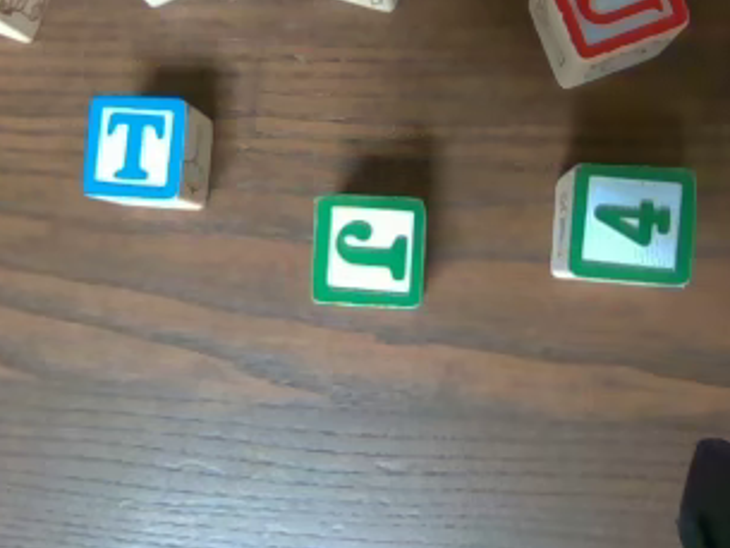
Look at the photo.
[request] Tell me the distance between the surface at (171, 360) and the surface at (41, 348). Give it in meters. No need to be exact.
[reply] 0.05
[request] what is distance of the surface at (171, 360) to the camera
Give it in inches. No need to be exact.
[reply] 10
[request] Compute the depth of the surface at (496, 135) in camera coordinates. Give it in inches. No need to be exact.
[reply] 10
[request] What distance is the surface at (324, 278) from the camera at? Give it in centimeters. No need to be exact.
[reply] 22
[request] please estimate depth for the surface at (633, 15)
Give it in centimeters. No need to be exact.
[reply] 21
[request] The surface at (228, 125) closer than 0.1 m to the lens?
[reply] no
